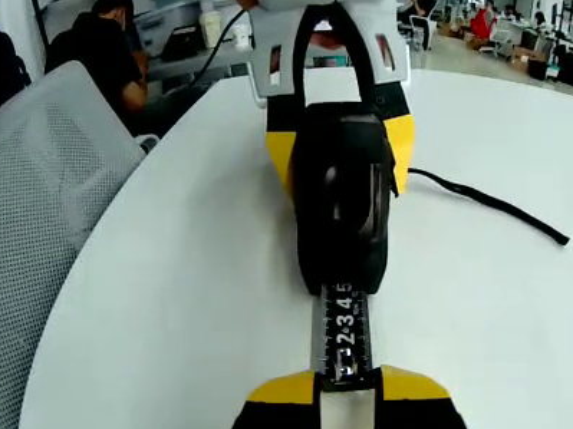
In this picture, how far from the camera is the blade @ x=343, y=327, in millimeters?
I'd estimate 130 mm.
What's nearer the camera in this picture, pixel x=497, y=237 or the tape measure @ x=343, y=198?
Going with the tape measure @ x=343, y=198.
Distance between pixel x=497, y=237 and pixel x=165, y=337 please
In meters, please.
Roughly 0.225 m in a straight line.
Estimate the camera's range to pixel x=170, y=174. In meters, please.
Around 0.290 m.
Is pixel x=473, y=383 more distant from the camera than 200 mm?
no
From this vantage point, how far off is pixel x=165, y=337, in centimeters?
Roughly 15.8 cm.
